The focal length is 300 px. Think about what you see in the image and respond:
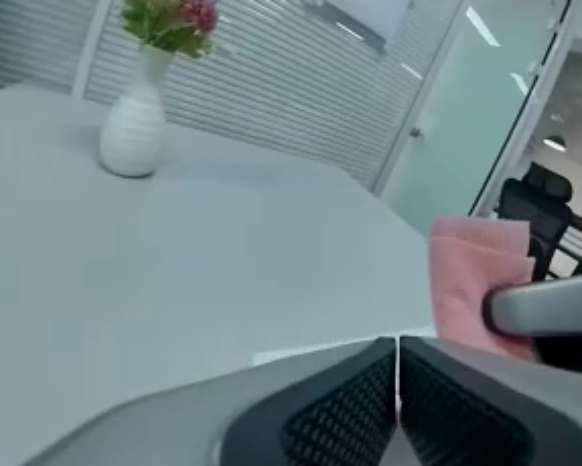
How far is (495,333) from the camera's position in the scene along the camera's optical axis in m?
0.130

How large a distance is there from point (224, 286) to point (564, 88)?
17.023ft

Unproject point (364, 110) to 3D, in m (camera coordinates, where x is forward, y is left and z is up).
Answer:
(1.086, -0.258, 0.468)

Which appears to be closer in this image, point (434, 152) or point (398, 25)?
point (398, 25)

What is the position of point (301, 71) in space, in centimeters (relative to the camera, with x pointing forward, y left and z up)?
(93.3, -0.8, 51.8)

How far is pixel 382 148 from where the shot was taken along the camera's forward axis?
1.211 meters

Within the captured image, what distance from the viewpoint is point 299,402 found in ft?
0.244

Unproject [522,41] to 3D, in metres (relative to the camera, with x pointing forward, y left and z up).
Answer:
(1.387, -1.460, 1.300)

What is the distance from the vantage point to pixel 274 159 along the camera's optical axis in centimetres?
90.4

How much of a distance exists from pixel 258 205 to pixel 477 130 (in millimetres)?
1851

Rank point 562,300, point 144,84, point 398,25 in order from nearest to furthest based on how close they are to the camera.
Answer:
1. point 562,300
2. point 144,84
3. point 398,25

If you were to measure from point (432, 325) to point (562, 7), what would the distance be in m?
2.405

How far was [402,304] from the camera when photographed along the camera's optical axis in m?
0.429

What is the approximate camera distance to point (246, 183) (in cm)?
66.7

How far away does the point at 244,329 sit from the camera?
32.0cm

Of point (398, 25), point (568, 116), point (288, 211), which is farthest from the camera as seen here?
point (568, 116)

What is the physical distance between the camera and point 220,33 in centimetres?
80.0

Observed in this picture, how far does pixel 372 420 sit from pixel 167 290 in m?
0.284

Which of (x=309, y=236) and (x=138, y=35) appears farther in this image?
(x=309, y=236)

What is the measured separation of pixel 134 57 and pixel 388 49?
841 mm

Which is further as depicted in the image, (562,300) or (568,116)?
(568,116)

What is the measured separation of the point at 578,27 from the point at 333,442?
2.626 metres

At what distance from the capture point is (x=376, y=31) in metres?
0.927
